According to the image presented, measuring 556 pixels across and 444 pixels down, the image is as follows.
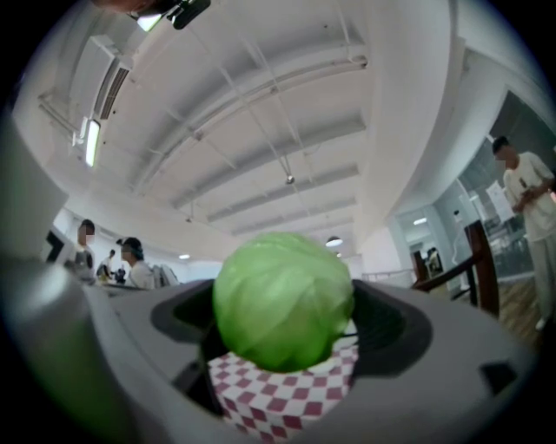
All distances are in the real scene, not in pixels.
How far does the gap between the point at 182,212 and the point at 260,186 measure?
246.3 cm

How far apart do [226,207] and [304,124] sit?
10.903 ft

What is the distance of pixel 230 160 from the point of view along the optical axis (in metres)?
2.36

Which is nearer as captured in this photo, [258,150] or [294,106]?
[294,106]

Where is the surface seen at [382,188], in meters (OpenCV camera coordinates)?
(1.869, -0.563, 2.020)

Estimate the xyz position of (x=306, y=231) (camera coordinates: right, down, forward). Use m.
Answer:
(1.128, 0.540, 5.780)

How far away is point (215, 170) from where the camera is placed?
248.4cm

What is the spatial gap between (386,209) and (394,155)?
111.6 centimetres

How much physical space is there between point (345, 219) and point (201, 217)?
18.374 ft

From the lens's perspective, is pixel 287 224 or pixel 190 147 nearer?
pixel 190 147

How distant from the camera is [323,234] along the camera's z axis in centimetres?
594.4

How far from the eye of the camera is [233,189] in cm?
328.0

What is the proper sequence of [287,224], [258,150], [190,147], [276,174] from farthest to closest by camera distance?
[287,224] > [276,174] > [258,150] > [190,147]

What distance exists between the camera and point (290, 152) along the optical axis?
2.17 meters

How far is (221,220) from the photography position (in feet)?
15.25

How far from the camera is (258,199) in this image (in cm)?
379.4

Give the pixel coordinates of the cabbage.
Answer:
(282,299)

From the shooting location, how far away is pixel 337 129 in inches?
74.73
